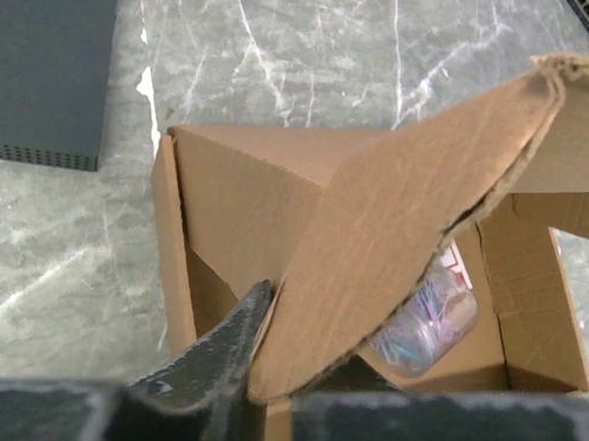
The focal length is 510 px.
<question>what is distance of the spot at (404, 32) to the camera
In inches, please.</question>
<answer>17.5 in</answer>
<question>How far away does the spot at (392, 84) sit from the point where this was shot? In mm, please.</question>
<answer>421 mm</answer>
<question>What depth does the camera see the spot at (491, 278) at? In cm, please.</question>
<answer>39.7 cm</answer>
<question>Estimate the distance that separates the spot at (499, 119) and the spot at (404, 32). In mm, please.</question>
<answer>397 mm</answer>
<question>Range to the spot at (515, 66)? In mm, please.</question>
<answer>493 mm</answer>
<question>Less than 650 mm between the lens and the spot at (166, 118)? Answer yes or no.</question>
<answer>yes</answer>
